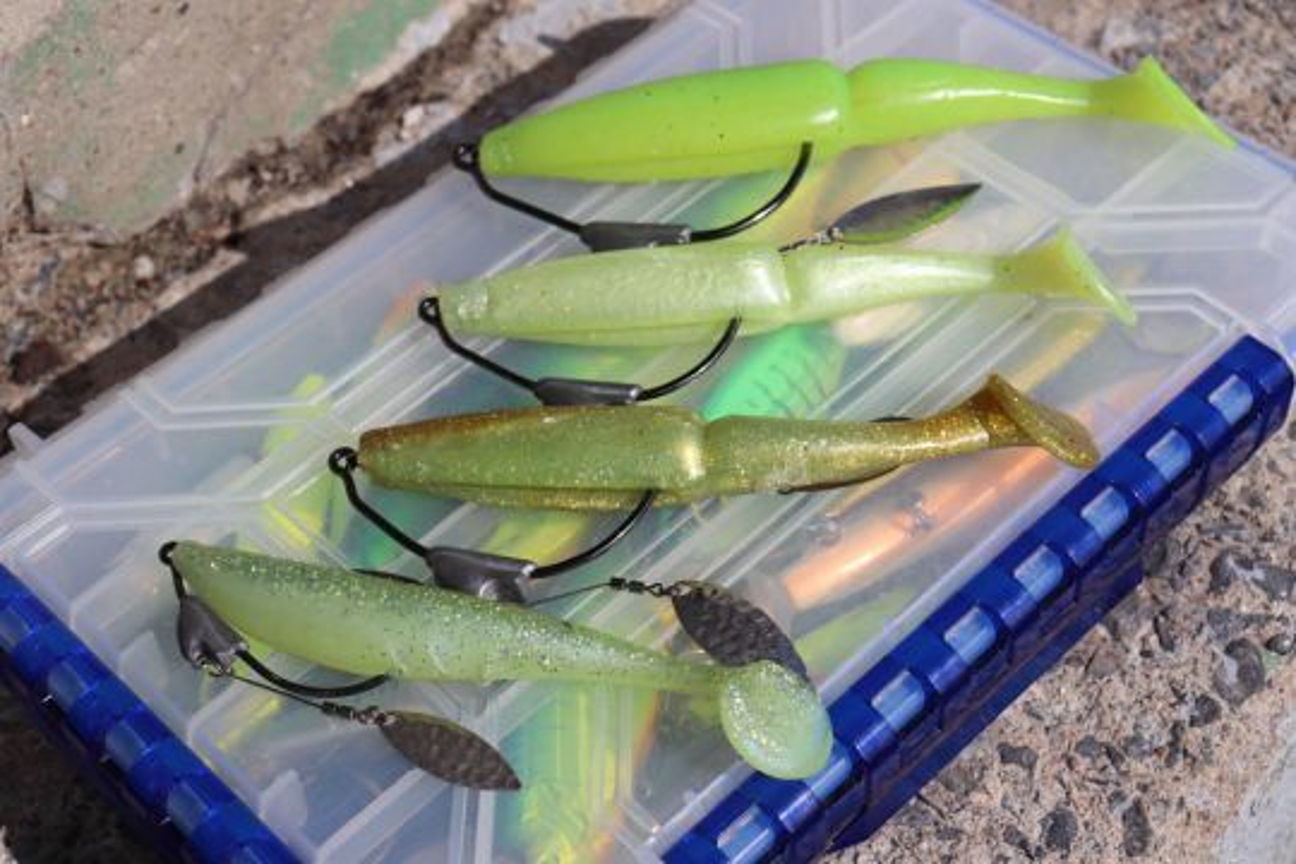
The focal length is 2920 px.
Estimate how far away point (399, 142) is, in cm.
55.0
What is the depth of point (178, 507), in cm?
45.4
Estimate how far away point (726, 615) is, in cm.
43.1
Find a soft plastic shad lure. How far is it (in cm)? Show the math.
Position in the image: (786, 123)
Edge pixels: (454, 159), (1174, 87)
Apparent span = √((1174 - 454)² + (159 - 87)²) = 724 px
Physical span ≈ 12.0 cm
Distance from the camera = focal length · physical span / apparent span = 2920 · 12.0 / 724 = 48.4 cm
